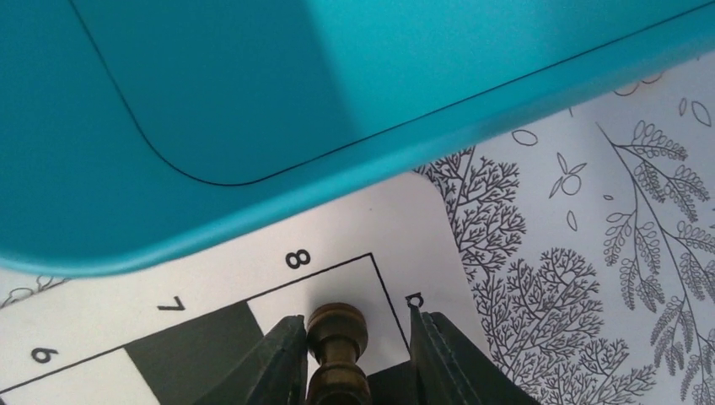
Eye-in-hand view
**Should you shift left or right to be lined up with the teal box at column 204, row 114?**
left

**Please say distance from gripper finger tip until the board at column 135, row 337.**
approx. 2.5 inches

**How far forward along the approach axis does the teal box sit relative to the gripper's fingertips?**
approx. 0.6 inches

**Self-check: in my camera frame, up or down to aim at the teal box?**
up

